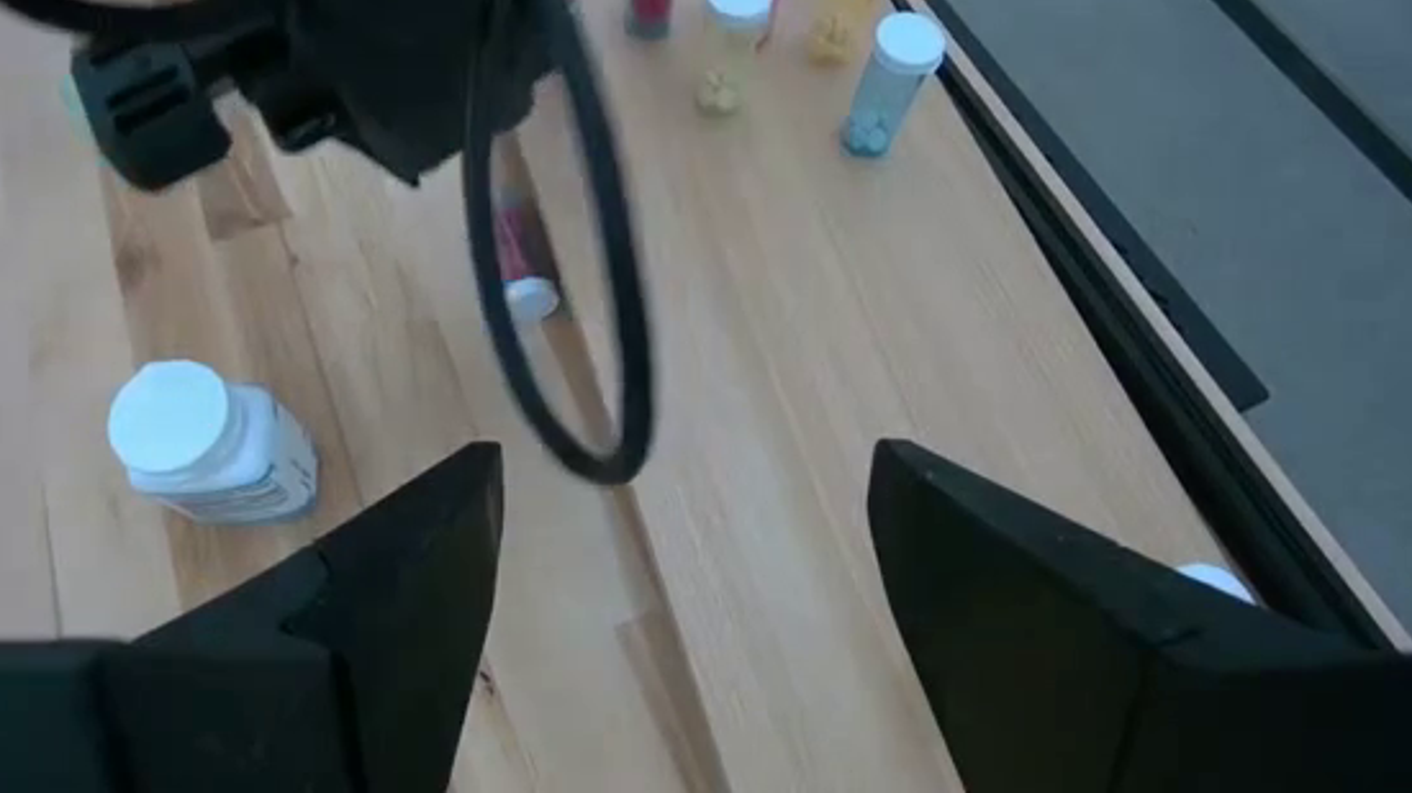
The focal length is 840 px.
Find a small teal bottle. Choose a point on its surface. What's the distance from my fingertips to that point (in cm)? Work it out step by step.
Where the fingertips would meet: at (699, 478), depth ≈ 10.9 cm
Small teal bottle: at (907, 50), depth ≈ 31.4 cm
Forward = object depth − fingertip depth = 31.4 − 10.9 = 20.5 cm
Right of the fingertips ≈ 9.9 cm
Down from the fingertips ≈ -12.7 cm
Distance = √(forward² + right² + down²) = √(20.5² + 9.9² + (-12.7)²) = 26.1 cm
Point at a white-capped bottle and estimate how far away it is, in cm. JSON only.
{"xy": [211, 445], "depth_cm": 26.9}
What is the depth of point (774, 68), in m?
0.389
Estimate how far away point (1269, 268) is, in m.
1.356
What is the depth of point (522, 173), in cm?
41.5
